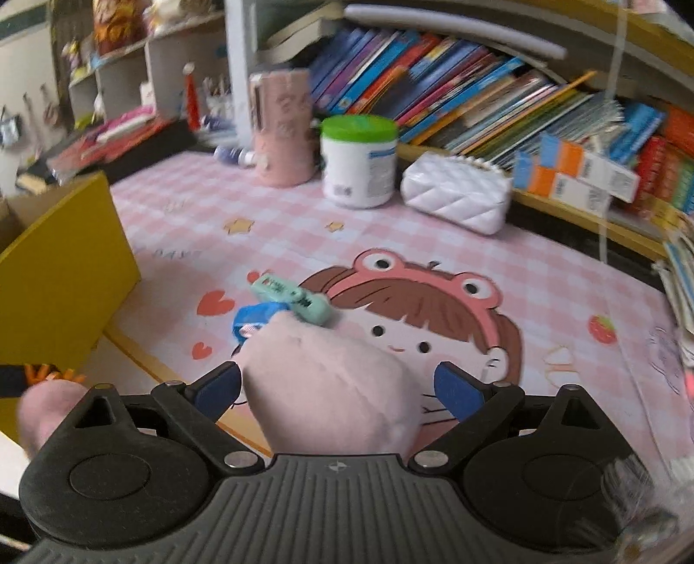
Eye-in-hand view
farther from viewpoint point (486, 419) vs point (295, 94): point (295, 94)
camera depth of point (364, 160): 33.9 cm
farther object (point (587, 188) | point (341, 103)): point (341, 103)
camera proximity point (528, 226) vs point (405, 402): point (405, 402)
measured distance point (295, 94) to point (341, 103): 14.6 cm
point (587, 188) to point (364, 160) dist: 29.4 cm
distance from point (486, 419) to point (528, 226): 38.6 cm
